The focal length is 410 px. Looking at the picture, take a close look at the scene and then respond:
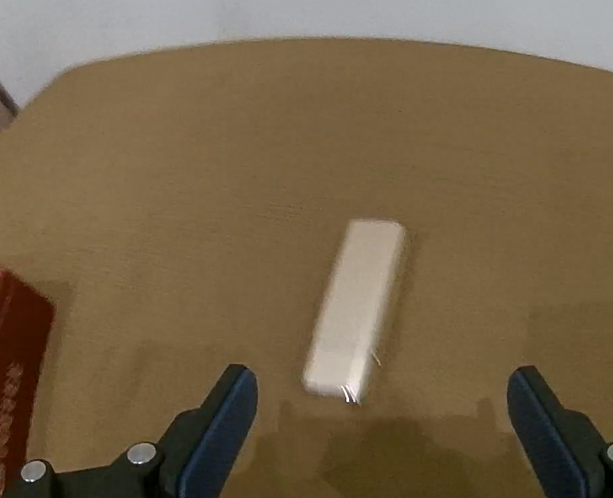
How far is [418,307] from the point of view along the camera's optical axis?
7.61 inches

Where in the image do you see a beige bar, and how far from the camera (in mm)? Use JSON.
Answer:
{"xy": [358, 309], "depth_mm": 181}

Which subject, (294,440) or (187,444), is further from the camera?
(294,440)

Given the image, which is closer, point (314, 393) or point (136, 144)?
point (314, 393)

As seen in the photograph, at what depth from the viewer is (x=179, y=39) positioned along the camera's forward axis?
428 millimetres

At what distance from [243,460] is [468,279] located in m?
0.140

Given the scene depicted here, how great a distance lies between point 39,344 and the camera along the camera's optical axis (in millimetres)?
238

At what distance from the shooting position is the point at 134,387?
0.674 ft

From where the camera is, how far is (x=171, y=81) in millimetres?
379

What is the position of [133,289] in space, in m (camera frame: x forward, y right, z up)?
(0.244, -0.110, -0.024)

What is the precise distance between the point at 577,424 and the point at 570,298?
0.406ft

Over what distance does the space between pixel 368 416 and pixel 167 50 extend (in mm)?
445

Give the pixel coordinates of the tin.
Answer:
(3, 397)

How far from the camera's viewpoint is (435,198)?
0.735ft

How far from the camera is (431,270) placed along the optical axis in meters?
0.202

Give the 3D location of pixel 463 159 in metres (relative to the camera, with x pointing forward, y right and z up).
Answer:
(0.233, 0.093, 0.055)

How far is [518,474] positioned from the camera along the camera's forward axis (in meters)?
0.136

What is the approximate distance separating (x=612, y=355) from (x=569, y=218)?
8.1cm

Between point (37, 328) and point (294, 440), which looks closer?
point (294, 440)
